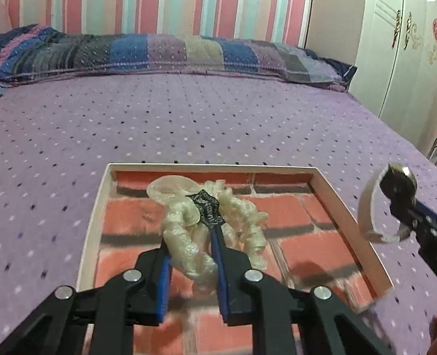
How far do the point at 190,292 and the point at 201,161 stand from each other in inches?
8.86

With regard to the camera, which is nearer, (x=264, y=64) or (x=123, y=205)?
(x=123, y=205)

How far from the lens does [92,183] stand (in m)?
0.296

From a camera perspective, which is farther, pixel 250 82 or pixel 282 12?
pixel 282 12

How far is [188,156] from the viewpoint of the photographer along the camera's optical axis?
1.271ft

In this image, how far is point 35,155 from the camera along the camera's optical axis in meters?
0.325

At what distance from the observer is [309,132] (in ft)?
1.843

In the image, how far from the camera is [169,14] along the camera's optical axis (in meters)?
1.204

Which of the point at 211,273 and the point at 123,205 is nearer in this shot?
the point at 211,273

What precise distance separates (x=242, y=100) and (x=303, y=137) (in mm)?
254

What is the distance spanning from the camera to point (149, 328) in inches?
6.45

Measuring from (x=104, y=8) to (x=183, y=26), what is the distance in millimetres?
560

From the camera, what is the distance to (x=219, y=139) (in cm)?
45.0

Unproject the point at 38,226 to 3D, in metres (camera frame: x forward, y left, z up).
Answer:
(0.216, 0.224, -0.065)

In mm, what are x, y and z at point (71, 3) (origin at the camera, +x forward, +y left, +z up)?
(952, 938, 1173)

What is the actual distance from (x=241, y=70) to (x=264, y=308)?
1015 millimetres

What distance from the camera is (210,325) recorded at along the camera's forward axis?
7.04 inches

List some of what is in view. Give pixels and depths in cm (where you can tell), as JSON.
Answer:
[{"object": "purple dotted bedspread", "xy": [79, 137], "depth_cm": 39.1}, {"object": "striped patchwork pillow", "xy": [153, 56], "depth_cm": 81.8}, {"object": "shallow white-rimmed tray", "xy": [351, 221], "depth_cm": 28.4}, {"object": "white wardrobe", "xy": [413, 40]}]
